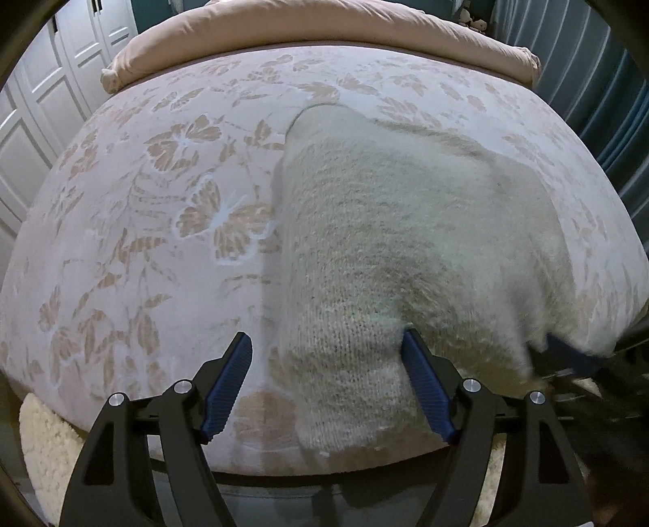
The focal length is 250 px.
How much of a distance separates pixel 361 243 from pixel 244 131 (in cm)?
25.1

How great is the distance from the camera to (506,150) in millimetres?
299

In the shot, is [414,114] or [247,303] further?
[414,114]

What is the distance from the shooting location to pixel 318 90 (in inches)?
13.00

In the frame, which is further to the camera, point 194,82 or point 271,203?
point 194,82

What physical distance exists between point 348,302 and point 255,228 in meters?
0.129

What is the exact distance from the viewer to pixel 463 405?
64mm

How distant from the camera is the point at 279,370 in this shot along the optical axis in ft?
0.522

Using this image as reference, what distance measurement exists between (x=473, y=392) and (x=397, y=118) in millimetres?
348

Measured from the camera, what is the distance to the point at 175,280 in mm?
184

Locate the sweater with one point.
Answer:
(405, 243)

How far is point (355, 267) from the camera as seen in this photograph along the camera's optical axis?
12.2cm

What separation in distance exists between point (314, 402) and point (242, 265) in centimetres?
12.5

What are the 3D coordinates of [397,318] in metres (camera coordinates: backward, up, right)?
(-0.114, -0.022, 0.034)

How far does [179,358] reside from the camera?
6.16 inches

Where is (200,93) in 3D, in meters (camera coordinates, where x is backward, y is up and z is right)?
(-0.345, 0.340, -0.241)

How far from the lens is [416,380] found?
0.302ft
